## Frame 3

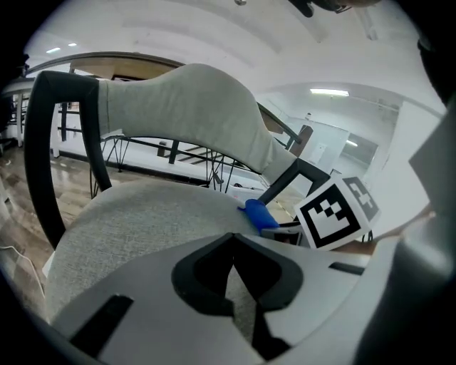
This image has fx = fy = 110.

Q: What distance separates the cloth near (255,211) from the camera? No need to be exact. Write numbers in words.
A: Ten inches.
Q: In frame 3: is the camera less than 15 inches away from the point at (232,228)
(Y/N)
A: Y.
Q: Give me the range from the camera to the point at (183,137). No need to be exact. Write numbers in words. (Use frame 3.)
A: Twelve inches.
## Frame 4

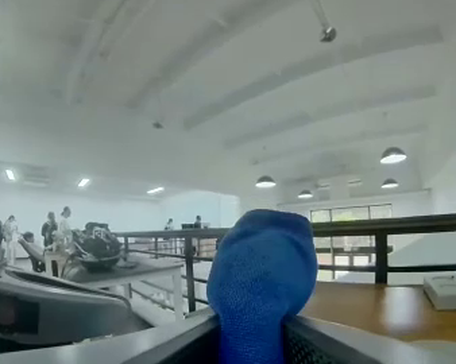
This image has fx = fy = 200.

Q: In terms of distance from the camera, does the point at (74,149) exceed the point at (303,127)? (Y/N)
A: N.
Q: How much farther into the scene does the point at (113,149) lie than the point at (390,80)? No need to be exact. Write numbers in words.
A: Forty-two inches.
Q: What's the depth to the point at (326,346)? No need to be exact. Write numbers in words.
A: Two inches.
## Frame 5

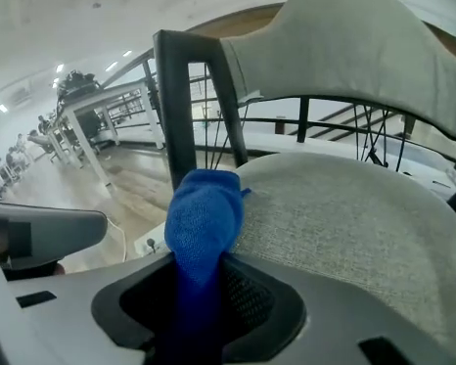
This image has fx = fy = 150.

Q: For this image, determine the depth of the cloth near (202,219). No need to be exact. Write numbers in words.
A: Four inches.
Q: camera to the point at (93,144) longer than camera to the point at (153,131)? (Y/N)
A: Y.
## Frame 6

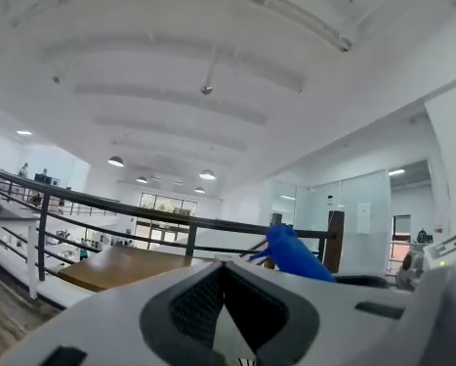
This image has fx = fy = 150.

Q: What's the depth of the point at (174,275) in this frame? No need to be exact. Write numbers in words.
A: Three inches.
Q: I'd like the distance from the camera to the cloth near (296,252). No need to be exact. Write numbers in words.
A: Six inches.
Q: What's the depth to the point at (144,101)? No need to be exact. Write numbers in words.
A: One hundred nineteen inches.
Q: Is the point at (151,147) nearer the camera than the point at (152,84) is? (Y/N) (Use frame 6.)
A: N.
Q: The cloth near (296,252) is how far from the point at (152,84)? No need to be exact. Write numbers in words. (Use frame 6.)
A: One hundred forty-five inches.
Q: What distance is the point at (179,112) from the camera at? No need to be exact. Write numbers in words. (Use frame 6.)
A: One hundred thirty-four inches.
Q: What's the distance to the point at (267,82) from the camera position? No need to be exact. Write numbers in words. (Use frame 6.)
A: Ninety-eight inches.
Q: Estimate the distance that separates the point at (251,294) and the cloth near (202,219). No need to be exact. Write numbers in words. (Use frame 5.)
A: Two inches.
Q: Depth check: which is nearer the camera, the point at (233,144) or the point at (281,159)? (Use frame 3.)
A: The point at (281,159).
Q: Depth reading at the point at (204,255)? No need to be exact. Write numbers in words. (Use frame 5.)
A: Three inches.
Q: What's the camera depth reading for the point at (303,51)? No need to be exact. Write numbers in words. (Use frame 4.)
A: One hundred eight inches.
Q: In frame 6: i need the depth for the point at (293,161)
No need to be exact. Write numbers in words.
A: Ninety-nine inches.
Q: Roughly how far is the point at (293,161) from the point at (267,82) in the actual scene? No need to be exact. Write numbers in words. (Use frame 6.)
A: Sixty-two inches.
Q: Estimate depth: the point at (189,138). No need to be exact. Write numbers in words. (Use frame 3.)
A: Twelve inches.
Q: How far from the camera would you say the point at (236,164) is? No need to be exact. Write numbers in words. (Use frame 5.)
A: Twelve inches.
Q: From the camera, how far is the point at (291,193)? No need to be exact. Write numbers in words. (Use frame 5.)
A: Seven inches.
